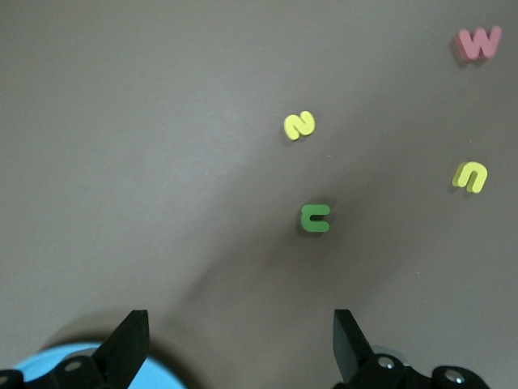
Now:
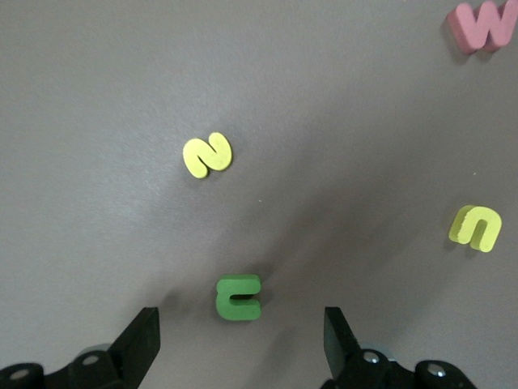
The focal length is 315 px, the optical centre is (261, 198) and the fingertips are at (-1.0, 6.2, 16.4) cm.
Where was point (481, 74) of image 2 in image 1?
[476, 75]
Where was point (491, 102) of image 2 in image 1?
[482, 94]
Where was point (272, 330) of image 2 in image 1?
[335, 240]
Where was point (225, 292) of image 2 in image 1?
[307, 213]
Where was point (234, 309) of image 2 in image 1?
[312, 224]
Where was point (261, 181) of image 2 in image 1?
[331, 143]
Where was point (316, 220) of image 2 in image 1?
[365, 170]
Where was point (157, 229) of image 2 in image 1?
[263, 172]
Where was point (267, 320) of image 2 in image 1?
[333, 233]
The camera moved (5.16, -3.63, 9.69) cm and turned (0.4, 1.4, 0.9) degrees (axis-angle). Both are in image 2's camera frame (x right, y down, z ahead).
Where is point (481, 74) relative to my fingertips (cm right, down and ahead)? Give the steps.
Match in image 1: (476, 75)
Lens distortion: small
With the camera's turn undone = (476, 75) rotated by (-0.4, -1.4, -0.9) degrees = (462, 76)
Shift in x = 462 − 481 = -19 px
Pixels from centre = 462 − 261 = 201 px
Depth = (focal length × move right − pixels from centre × move ahead) ÷ shift = (315 × 5.16 − 201 × 9.69) ÷ (-19) = (1625.4 − 1947.69) ÷ (-19) = -322.29 ÷ (-19) = 17.0 cm
Right of the camera ≈ 12.0 cm
Down from the camera ≈ -6.8 cm
Offset = (right, down, depth) − fingertips = (12.0, -6.8, 17.0) − (-1.0, 6.2, 16.4) = (13.0, -13.0, 0.6) cm
Between the fingers? no
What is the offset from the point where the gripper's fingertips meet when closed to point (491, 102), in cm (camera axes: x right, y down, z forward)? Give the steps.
Match in image 1: (482, 94)
Lens distortion: small
With the camera's turn undone = (482, 94) rotated by (-0.4, -1.4, -0.9) degrees = (469, 95)
Shift in x = 469 − 491 = -22 px
Pixels from centre = 469 − 261 = 208 px
Depth = (focal length × move right − pixels from centre × move ahead) ÷ shift = (315 × 5.16 − 208 × 9.69) ÷ (-22) = (1625.4 − 2015.52) ÷ (-22) = -390.12 ÷ (-22) = 17.7 cm
Right of the camera ≈ 13.1 cm
Down from the camera ≈ -5.4 cm
Offset = (right, down, depth) − fingertips = (13.1, -5.4, 17.7) − (-1.0, 6.2, 16.4) = (14.1, -11.6, 1.3) cm
Between the fingers? no
